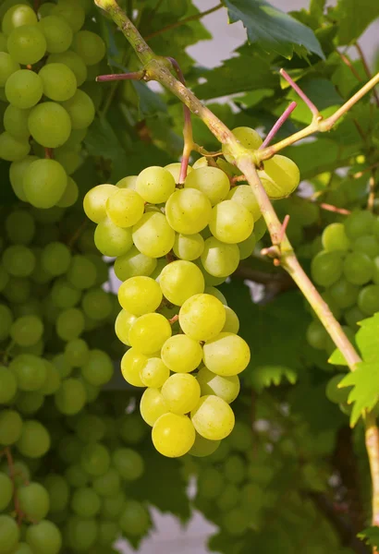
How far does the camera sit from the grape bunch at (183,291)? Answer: About 46.3 cm
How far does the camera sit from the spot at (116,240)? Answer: About 48.5 cm
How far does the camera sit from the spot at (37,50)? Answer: About 53.5 cm
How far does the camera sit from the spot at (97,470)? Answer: About 68.3 cm
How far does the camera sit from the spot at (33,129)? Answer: About 53.5 cm
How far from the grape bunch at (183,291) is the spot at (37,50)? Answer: About 16.5 cm
